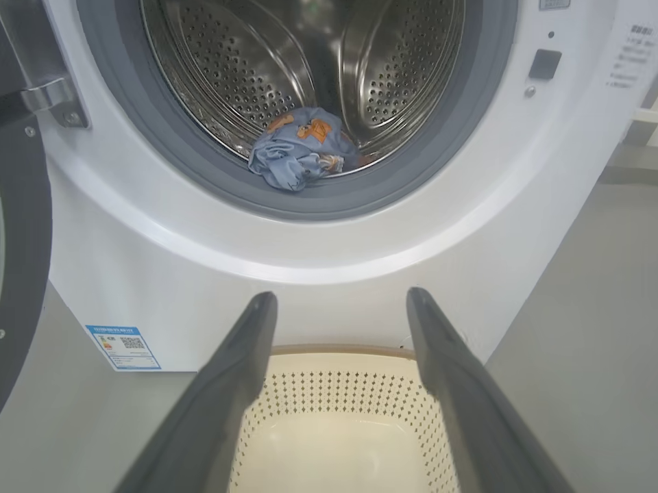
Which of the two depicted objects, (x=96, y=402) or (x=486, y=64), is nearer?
(x=486, y=64)

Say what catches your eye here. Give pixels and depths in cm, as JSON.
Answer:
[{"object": "washing machine door", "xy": [26, 206], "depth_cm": 24.0}]

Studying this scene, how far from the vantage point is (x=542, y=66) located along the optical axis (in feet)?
0.822

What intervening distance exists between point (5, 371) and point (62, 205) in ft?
0.489

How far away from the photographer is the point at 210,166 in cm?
31.4

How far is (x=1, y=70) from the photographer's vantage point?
0.212 metres

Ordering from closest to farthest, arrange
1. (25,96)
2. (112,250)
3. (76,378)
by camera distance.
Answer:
(25,96)
(112,250)
(76,378)

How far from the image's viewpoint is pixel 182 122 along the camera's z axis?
31.4 cm

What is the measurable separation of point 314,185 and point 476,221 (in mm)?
174

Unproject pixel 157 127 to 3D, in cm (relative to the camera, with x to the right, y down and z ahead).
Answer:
(-14.6, -10.2, 28.8)

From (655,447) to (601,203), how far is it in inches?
28.82

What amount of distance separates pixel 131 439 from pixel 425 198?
18.64 inches

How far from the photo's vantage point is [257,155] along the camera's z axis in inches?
14.19

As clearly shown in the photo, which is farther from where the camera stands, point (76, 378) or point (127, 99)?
point (76, 378)

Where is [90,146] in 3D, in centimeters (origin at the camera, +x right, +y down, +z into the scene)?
(-20.8, -8.8, 29.4)

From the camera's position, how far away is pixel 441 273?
0.374m

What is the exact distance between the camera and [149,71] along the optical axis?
0.281 metres

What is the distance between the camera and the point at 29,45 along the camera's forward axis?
22.9cm
